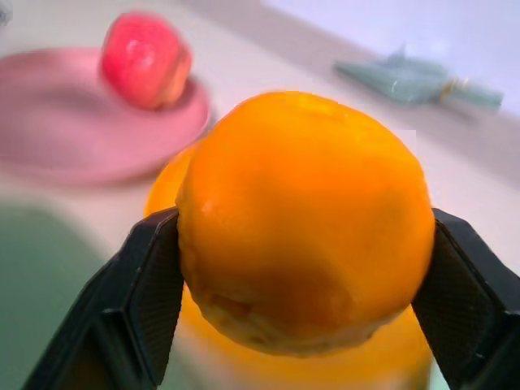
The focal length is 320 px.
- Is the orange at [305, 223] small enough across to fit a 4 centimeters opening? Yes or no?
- no
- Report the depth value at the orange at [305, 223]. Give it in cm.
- approximately 6.4 centimeters
